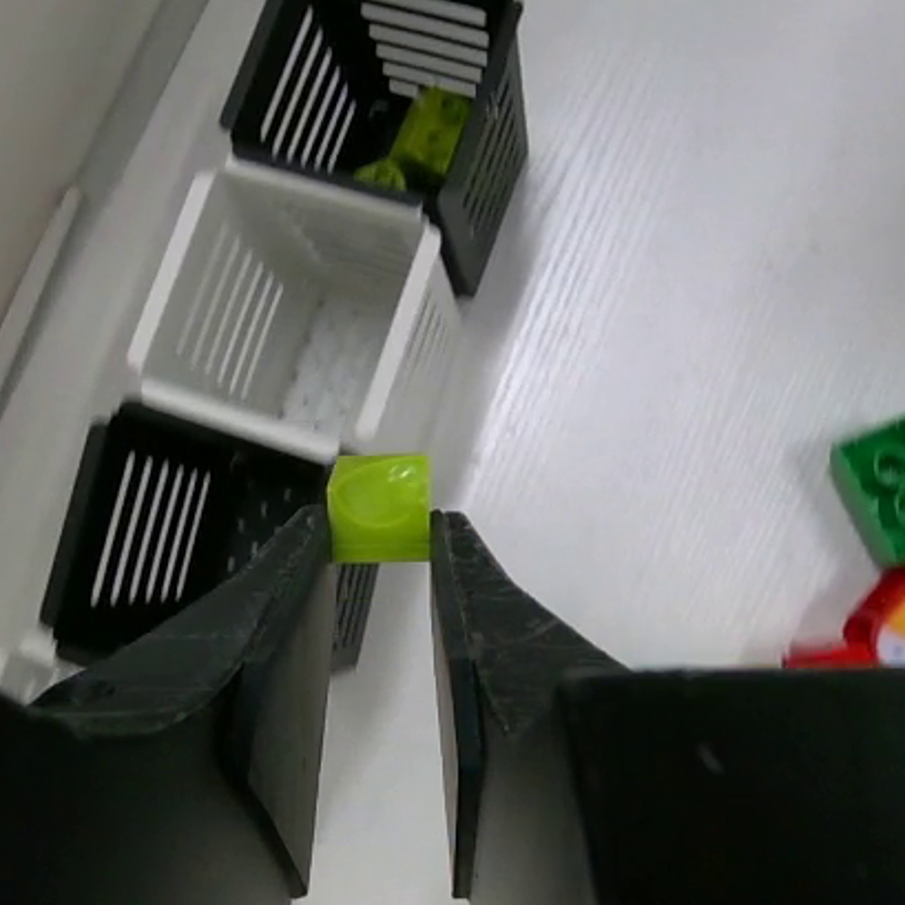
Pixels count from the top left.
Operator: What is the depth of the tiny yellow-green brick located at (379,496) relative to the white bin located at (302,321), as seen from the camera: farther or closer?
Robot: closer
Operator: Tell me if the tiny yellow-green brick located at (379,496) is up or down from the white bin located at (302,321) in this photo.
Robot: down
Operator: Does the tiny yellow-green brick located at (379,496) have a width above 4 centimeters? Reply YES or NO.
Robot: NO
Operator: Determine whether the white bin located at (302,321) must move left or right to become horizontally centred in the image.
Robot: right
